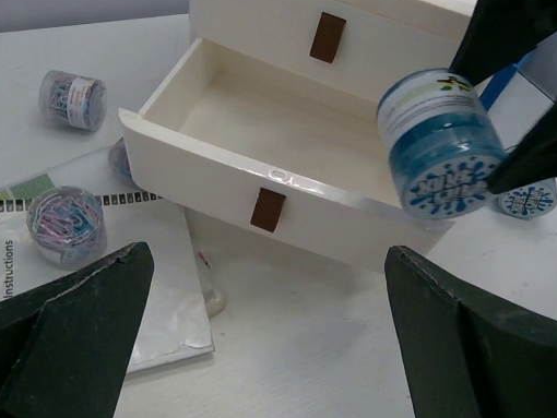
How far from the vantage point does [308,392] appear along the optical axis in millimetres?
371

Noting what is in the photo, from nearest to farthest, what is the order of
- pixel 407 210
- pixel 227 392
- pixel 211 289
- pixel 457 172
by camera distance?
pixel 457 172
pixel 407 210
pixel 227 392
pixel 211 289

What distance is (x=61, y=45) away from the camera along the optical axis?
588 mm

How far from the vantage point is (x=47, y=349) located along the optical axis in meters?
0.087

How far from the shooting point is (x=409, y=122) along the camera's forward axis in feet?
0.789

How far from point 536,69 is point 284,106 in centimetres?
59.9

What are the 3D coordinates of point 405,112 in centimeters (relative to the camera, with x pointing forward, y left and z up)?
(24.5, -7.3, 5.5)

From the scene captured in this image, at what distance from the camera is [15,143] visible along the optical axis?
476mm

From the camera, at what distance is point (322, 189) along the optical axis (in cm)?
31.4

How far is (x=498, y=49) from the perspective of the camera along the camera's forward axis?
0.243 metres

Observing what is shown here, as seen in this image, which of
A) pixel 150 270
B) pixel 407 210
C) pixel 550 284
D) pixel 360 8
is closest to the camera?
pixel 150 270

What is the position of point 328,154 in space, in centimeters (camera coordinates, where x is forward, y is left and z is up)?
(42.7, -5.0, 5.4)

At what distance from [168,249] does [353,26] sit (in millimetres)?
261

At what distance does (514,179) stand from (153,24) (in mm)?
592

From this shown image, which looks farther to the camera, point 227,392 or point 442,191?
point 227,392

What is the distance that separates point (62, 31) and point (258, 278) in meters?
0.470

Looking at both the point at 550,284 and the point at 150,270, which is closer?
the point at 150,270

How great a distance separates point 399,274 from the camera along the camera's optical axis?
0.439 ft

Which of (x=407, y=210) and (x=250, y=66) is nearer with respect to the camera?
(x=407, y=210)

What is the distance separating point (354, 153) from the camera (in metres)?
0.435

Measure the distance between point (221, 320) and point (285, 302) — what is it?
0.211 ft

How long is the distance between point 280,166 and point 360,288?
151 millimetres

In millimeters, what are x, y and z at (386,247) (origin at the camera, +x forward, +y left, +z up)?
(336, -84, -30)
